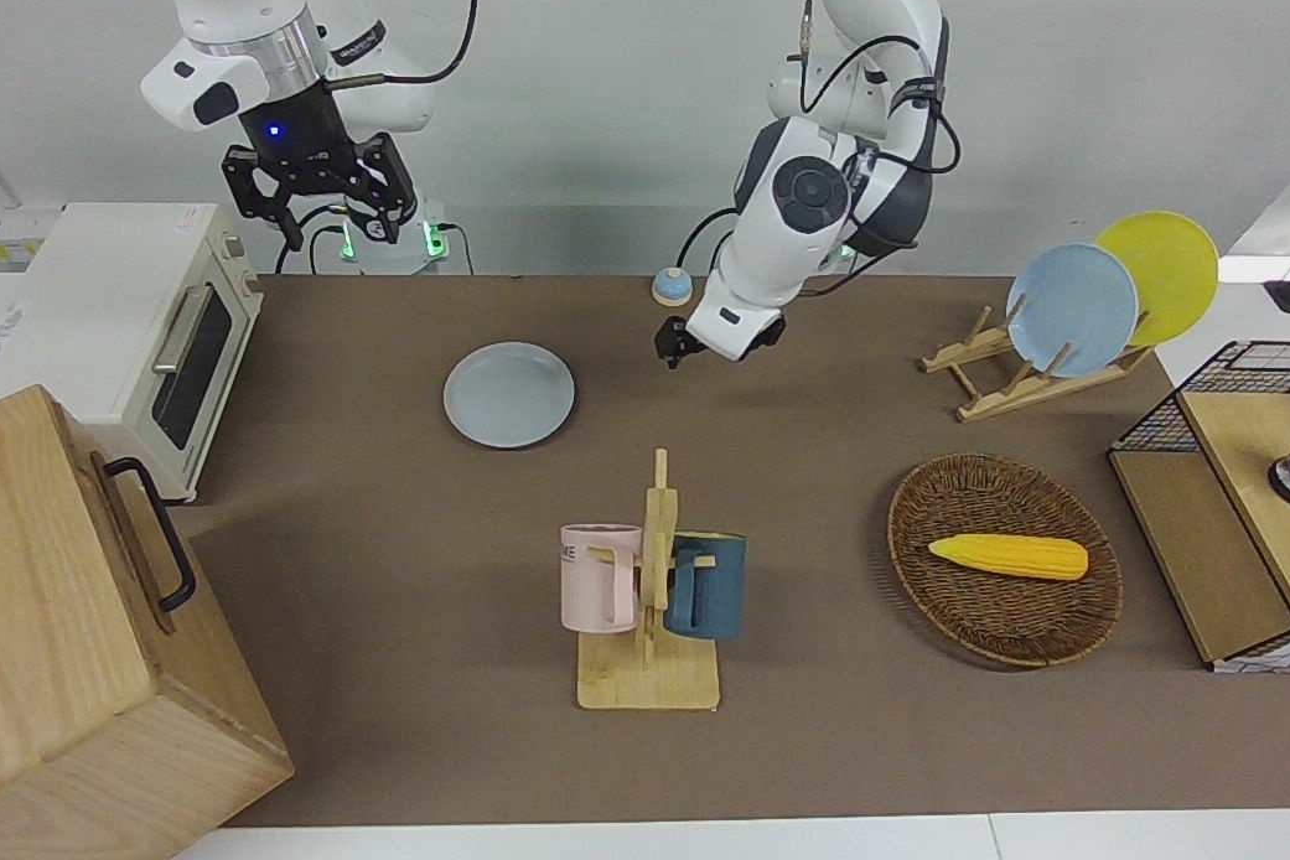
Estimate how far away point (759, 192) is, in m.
0.68
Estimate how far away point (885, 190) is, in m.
0.72
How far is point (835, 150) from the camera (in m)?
0.72
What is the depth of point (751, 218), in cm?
68.8
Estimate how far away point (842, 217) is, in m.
0.66
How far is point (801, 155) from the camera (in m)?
0.67
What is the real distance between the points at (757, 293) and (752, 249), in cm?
5.9
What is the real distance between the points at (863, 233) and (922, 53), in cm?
19.0
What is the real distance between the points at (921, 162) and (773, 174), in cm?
17.3
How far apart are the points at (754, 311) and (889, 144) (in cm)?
22.1
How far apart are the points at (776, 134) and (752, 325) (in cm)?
18.3
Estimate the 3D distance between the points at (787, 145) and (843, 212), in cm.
9.6
